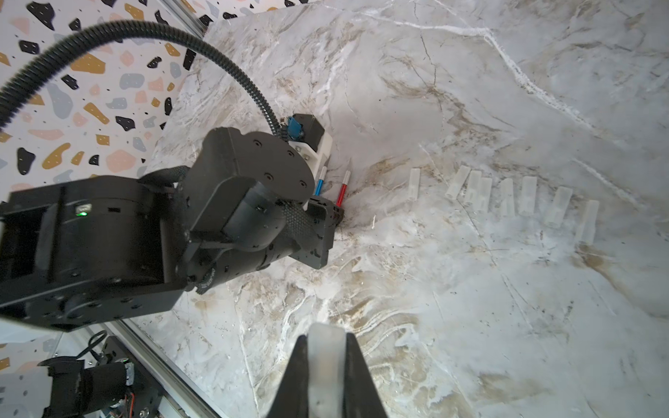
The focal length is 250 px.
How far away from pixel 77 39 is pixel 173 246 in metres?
0.111

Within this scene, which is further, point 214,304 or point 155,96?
point 155,96

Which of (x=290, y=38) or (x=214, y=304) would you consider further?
(x=290, y=38)

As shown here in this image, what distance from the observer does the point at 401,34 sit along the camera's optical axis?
0.403 m

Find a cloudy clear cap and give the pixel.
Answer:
[324, 370]

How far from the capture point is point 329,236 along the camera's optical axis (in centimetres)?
26.6

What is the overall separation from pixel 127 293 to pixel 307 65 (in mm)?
458

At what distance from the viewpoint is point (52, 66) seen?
0.104 m

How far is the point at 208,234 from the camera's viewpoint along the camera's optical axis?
0.506ft

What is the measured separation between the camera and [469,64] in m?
0.344

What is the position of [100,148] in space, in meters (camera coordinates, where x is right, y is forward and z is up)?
(-0.571, 0.582, 0.137)

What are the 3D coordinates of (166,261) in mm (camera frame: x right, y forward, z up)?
(-107, 155, -31)

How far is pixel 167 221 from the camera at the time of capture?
6.71 inches

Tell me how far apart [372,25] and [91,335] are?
817 millimetres

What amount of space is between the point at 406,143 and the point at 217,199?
0.925 feet

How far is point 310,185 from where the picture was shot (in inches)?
6.72

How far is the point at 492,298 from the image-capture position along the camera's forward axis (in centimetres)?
26.5

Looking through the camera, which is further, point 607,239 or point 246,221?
point 607,239
